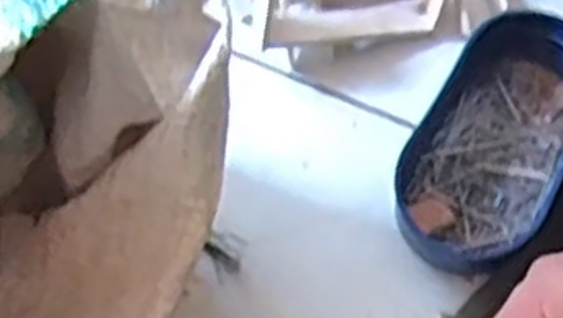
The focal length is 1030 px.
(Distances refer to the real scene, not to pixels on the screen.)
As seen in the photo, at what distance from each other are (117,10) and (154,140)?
0.192 ft

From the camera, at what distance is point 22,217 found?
1.777 feet

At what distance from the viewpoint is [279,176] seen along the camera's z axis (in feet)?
1.94

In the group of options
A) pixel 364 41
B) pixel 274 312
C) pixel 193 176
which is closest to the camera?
pixel 193 176

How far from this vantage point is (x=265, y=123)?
60.2 centimetres

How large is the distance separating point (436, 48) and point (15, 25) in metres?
0.34

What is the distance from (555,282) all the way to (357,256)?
189mm

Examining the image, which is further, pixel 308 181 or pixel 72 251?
pixel 308 181

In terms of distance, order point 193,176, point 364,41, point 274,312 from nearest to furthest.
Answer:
point 193,176 → point 274,312 → point 364,41

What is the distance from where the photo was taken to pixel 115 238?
43.9 centimetres

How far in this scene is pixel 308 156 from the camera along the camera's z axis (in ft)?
1.95

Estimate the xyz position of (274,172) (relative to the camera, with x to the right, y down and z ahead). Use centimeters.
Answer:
(-0.4, 0.8, 59.0)

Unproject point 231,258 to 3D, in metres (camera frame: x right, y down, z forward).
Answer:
(-0.027, 0.054, 0.568)

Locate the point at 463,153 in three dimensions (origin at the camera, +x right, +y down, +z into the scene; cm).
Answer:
(10.4, -0.3, 58.3)

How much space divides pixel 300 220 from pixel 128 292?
0.540ft

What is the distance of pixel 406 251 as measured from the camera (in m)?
0.57

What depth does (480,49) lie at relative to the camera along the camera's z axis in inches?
22.67

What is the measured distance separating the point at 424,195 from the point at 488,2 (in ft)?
0.47

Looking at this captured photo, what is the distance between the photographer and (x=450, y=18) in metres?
0.63

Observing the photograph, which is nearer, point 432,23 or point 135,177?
point 135,177

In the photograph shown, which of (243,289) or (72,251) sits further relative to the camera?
(243,289)

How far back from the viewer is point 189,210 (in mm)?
422

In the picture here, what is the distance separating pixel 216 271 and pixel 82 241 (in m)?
0.13
